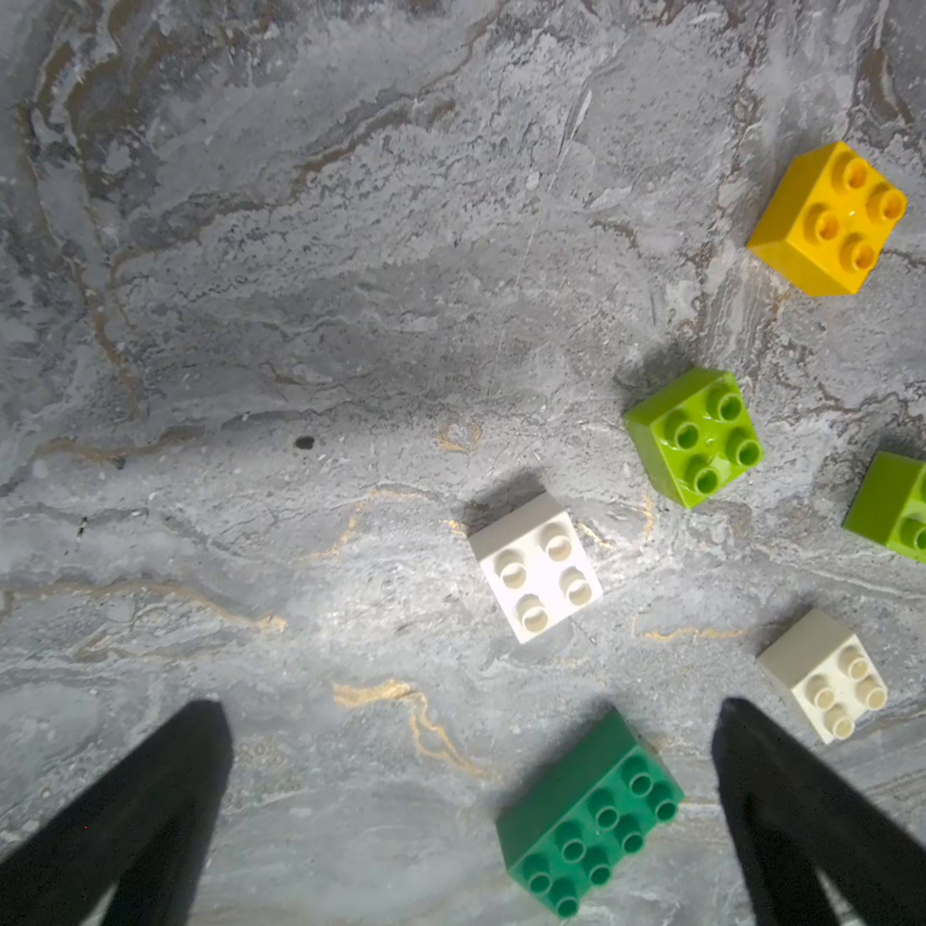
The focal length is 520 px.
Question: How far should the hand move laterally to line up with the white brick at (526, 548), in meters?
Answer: 0.016 meters right

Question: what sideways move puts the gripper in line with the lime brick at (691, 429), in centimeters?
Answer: 6.8 centimeters right

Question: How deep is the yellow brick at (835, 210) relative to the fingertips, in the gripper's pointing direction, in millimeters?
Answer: 111 millimeters

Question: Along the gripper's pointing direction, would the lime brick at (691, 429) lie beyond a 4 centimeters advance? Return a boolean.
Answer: true

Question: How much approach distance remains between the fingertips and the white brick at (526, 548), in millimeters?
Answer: 71 millimeters

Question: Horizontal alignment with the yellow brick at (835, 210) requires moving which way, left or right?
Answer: right

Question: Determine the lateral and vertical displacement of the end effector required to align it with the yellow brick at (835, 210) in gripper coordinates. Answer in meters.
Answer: 0.111 meters right; 0.076 meters up

